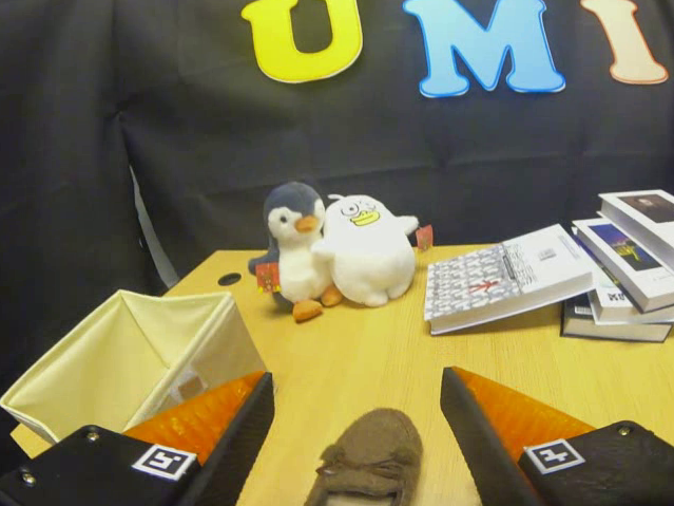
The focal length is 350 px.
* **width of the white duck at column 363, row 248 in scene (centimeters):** 16.1
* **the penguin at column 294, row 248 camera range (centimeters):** 54.8
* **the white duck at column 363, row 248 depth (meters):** 0.536
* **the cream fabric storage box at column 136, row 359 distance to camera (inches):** 15.3
